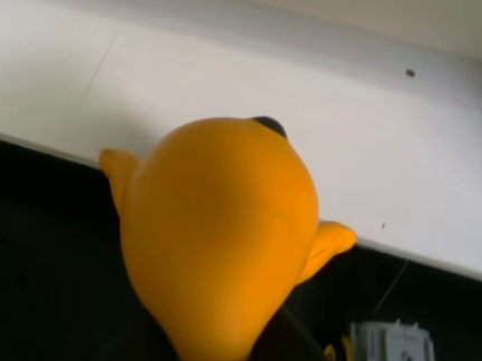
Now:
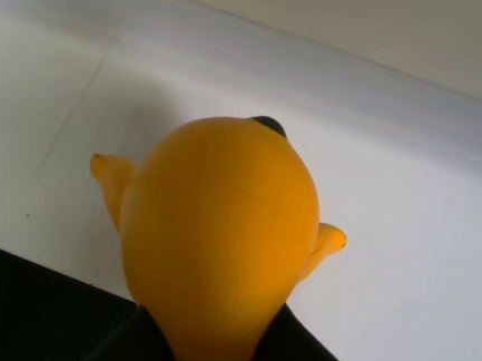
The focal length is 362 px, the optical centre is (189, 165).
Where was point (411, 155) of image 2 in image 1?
[352, 81]
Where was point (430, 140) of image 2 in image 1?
[366, 71]
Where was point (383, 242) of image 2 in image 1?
[334, 136]
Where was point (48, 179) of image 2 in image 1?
[91, 108]
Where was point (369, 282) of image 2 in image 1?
[324, 161]
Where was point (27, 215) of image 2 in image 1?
[79, 131]
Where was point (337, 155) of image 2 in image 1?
[298, 83]
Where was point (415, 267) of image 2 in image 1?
[357, 151]
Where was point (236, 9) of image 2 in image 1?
out of view
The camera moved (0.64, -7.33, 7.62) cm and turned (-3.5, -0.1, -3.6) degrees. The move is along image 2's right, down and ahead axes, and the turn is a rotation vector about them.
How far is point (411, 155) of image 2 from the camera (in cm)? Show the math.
Same point in image 1: (352, 81)
Lens distortion: small
With the camera's turn undone = (352, 81) rotated by (3.5, 0.1, 3.6) degrees = (361, 68)
Parallax in y = 68 − 155 = -87 px
Pixels from centre = 68 − 165 = -97 px
Depth = (focal length × move down − pixels from centre × move ahead) / parallax = (362 × (-7.33) − (-97) × 7.62) / (-87) = (-2653.46 − (-739.14)) / (-87) = -1914.32 / (-87) = 22.0 cm
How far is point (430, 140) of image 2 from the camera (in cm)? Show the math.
Same point in image 1: (366, 71)
Lens distortion: small
With the camera's turn undone = (366, 71) rotated by (3.5, 0.1, 3.6) degrees = (376, 59)
Parallax in y = 59 − 140 = -81 px
Pixels from centre = 59 − 165 = -106 px
Depth = (focal length × move down − pixels from centre × move ahead) / parallax = (362 × (-7.33) − (-106) × 7.62) / (-81) = (-2653.46 − (-807.72)) / (-81) = -1845.74 / (-81) = 22.8 cm
